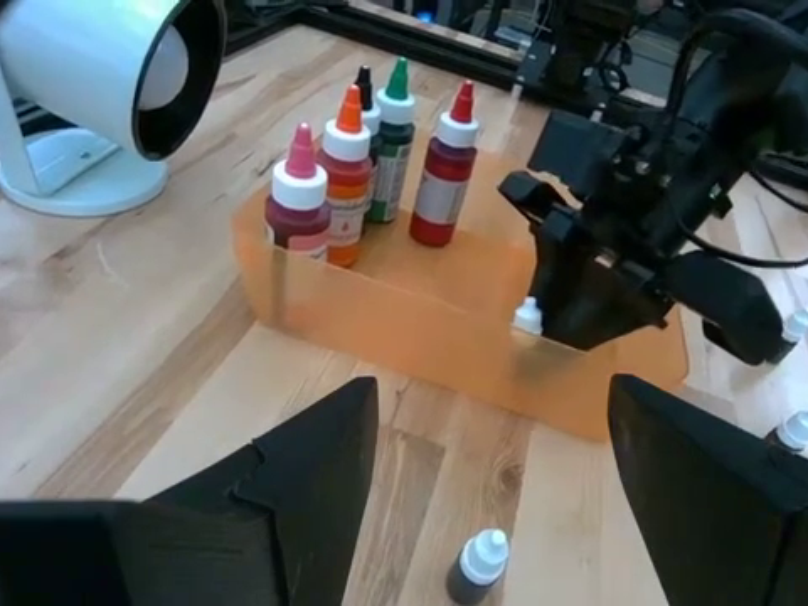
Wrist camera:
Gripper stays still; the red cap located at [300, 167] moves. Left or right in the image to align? right
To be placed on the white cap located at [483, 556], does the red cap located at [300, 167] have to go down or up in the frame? down
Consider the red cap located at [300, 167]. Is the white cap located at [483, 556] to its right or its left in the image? right
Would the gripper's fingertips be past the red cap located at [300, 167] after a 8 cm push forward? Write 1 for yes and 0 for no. 0
